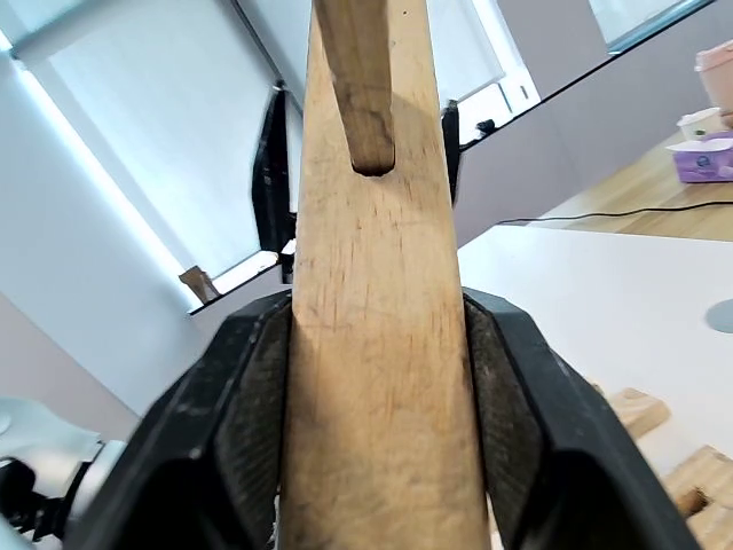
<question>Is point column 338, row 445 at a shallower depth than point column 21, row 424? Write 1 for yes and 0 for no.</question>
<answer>1</answer>
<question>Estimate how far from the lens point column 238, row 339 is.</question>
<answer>About 0.066 metres.</answer>
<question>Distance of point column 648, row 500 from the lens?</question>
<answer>0.044 metres, roughly.</answer>
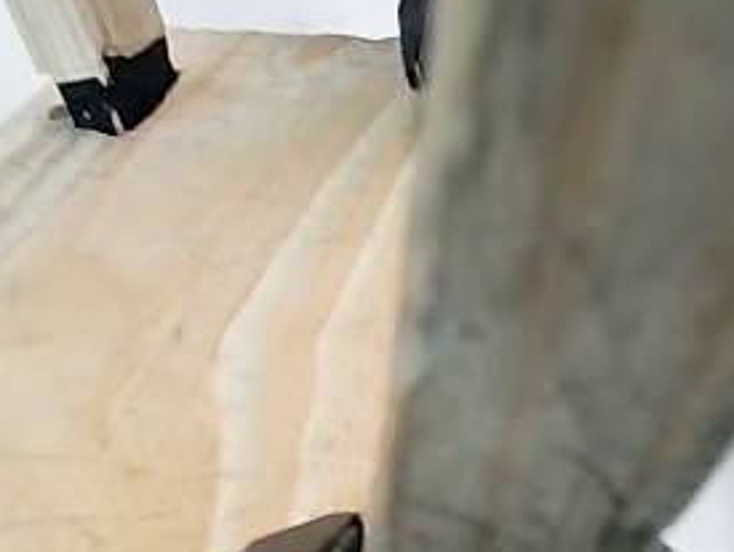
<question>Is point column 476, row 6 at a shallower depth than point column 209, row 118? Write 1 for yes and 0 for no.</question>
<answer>1</answer>
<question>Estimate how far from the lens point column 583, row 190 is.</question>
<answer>About 0.050 metres.</answer>
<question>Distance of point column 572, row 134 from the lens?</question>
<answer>0.051 metres, roughly.</answer>
